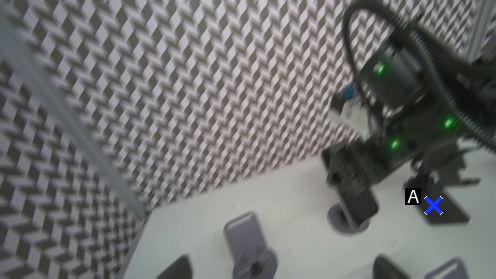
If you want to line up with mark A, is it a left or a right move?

right

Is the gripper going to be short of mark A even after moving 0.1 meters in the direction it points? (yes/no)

yes

